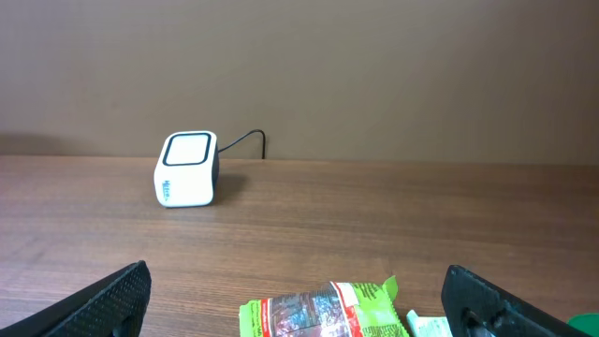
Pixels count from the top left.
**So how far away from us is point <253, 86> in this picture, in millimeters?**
The camera is 583 mm from point <253, 86>.

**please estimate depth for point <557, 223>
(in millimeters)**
Estimated at 415 mm.

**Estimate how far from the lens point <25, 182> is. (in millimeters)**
580 mm, roughly.

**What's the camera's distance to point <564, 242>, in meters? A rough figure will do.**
0.38 m, roughly.

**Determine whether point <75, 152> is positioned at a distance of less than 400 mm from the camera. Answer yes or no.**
No

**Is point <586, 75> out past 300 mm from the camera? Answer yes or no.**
Yes

